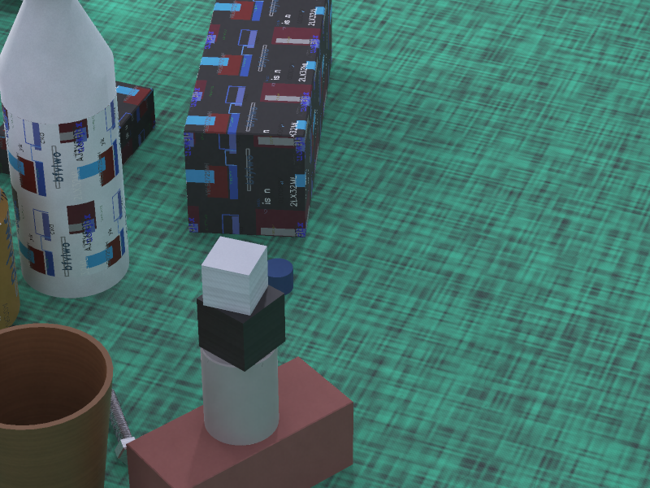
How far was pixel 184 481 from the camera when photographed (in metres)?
0.970

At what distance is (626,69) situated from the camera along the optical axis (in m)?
1.347

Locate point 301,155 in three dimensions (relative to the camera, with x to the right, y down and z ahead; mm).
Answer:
(-13, -51, 1163)

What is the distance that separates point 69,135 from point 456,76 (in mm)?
343

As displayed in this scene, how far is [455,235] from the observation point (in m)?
1.200

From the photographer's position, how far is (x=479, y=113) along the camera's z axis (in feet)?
4.282

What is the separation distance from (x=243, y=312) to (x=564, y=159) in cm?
38.1

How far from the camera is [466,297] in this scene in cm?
115.3

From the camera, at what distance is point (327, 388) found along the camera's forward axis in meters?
1.024

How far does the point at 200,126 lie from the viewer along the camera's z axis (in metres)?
1.163

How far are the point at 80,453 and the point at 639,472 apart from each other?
29.0 centimetres

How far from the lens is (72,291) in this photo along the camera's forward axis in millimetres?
1151

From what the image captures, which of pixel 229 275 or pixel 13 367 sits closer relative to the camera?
pixel 229 275

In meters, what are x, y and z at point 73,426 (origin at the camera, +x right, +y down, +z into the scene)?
(-0.117, 0.085, 0.939)

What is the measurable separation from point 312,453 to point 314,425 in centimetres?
1.8

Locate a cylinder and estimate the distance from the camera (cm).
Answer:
[240,399], 97.1 cm

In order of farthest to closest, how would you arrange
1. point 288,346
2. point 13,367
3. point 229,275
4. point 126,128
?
1. point 126,128
2. point 288,346
3. point 13,367
4. point 229,275

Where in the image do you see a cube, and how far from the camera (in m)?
[235,275], 0.931 m

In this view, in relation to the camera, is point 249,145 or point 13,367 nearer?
point 13,367
